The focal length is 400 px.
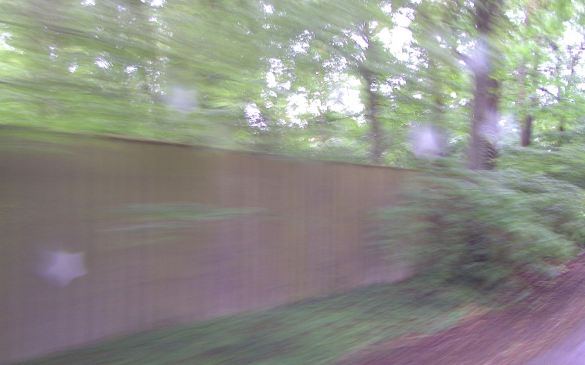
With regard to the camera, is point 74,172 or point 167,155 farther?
point 167,155

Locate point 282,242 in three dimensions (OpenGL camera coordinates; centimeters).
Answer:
(-13, -78, -523)

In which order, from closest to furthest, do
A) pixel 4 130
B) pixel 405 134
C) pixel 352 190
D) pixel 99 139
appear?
pixel 4 130, pixel 99 139, pixel 352 190, pixel 405 134

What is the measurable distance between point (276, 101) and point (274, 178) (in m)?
1.71

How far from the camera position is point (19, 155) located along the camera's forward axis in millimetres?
3200

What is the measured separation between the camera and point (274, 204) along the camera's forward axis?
16.9 ft

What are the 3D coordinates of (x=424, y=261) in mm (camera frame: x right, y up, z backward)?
(2543, -1471, -7709)

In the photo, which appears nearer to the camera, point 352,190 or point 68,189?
point 68,189

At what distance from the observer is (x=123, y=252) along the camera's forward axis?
149 inches

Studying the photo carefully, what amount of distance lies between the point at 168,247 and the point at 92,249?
781 mm

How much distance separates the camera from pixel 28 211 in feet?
10.7

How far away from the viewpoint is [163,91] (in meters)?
2.84

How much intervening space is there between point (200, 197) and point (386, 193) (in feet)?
11.6

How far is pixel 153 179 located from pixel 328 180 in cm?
270

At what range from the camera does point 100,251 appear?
12.2ft

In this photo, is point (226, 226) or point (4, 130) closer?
point (4, 130)

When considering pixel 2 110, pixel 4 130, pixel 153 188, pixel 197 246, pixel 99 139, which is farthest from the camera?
pixel 197 246

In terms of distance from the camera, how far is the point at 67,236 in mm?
3467

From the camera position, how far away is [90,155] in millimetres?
3635

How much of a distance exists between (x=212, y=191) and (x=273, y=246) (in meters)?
1.14

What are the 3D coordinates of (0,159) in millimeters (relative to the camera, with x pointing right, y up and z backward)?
(-2391, 185, -3124)

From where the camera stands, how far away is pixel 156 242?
3.56 metres

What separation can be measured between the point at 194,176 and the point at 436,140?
10834 millimetres
